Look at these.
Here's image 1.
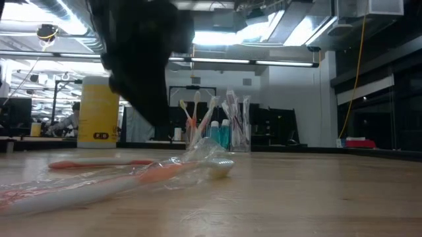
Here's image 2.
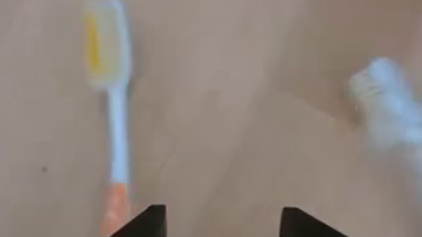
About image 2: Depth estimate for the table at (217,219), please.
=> Approximately 160 millimetres.
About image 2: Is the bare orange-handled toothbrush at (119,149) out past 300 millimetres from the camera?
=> No
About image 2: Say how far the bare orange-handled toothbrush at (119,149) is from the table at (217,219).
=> Close to 46 millimetres.
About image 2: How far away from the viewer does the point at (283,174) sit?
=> Around 167 millimetres.
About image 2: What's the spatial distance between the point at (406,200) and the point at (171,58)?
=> roughly 110 millimetres
